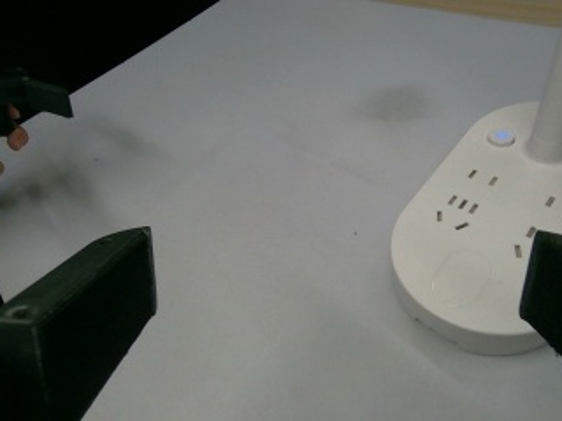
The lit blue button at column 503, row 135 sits 23.5 centimetres from the camera.
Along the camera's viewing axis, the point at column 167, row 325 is 25.9 centimetres out.
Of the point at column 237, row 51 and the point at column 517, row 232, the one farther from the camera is the point at column 237, row 51.
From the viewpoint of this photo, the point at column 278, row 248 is 27.1 centimetres away.
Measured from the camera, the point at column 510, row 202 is 20.6 centimetres away.
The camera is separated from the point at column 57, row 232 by 35.7 centimetres.
